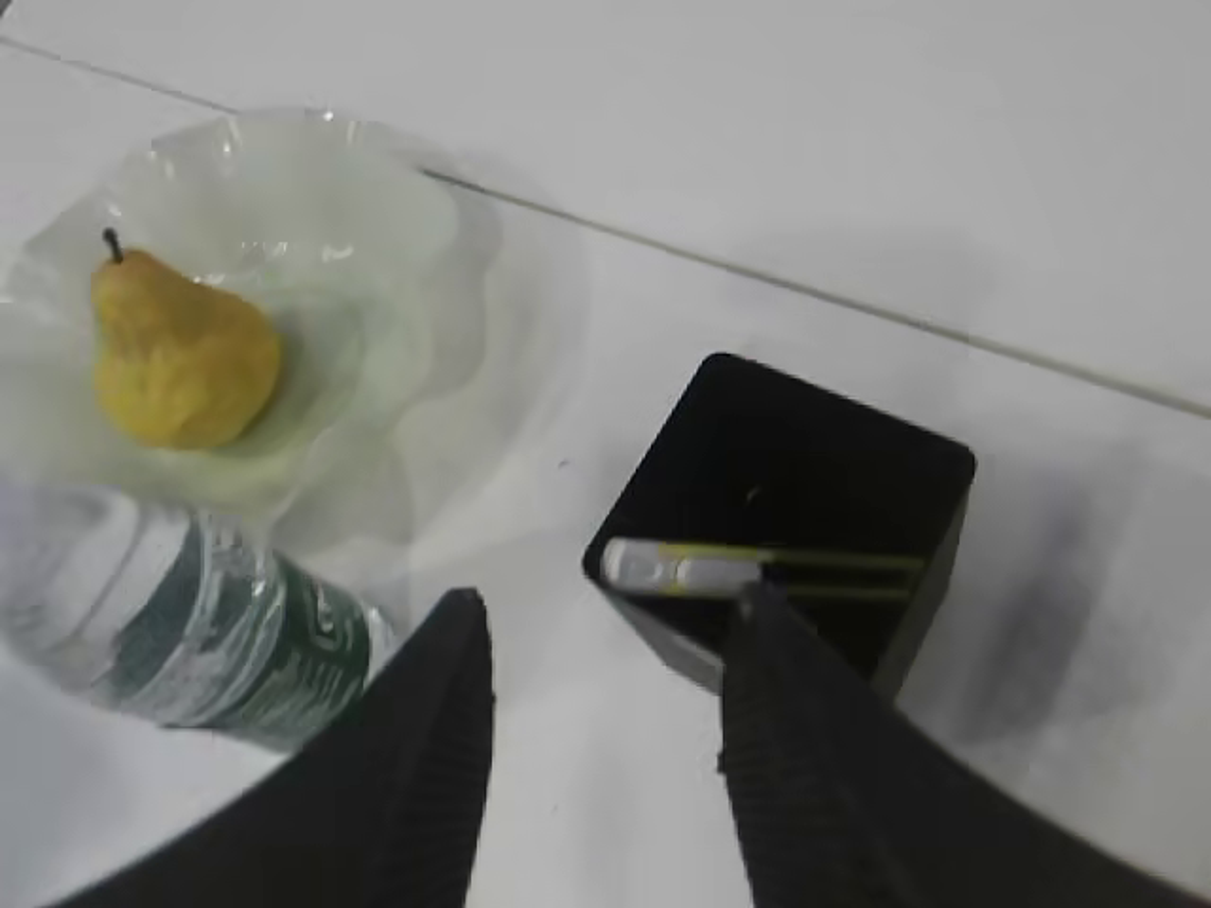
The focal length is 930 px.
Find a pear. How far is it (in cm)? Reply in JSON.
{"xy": [180, 350], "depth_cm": 37.4}
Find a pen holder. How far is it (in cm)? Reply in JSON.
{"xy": [795, 473], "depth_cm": 24.2}
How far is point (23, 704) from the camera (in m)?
0.386
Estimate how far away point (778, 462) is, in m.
0.245
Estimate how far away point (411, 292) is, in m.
0.417
